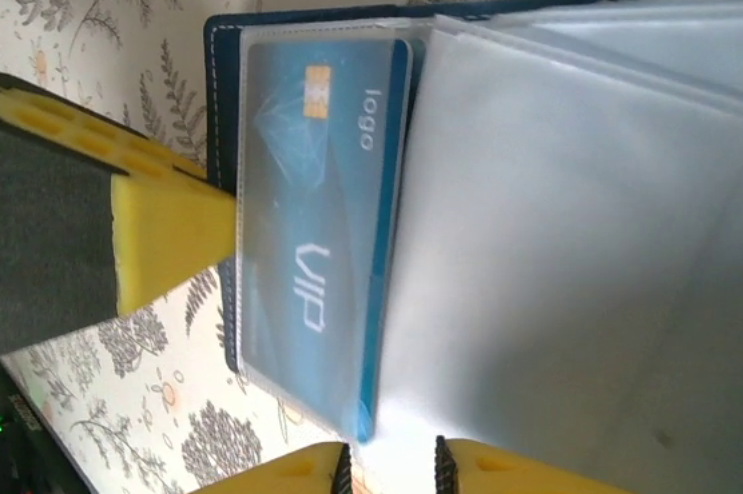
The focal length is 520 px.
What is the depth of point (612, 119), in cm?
8.7
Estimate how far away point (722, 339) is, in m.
0.08
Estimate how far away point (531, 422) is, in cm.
10.3
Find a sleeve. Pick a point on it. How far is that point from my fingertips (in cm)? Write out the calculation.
Where the fingertips would meet: pixel (394, 463), depth ≈ 9.3 cm
Sleeve: pixel (317, 226), depth ≈ 12.0 cm
Forward = object depth − fingertip depth = 12.0 − 9.3 = 2.7 cm
Right of the fingertips ≈ -1.7 cm
Down from the fingertips ≈ -4.5 cm
Distance = √(forward² + right² + down²) = √(2.7² + (-1.7)² + (-4.5)²) = 5.5 cm
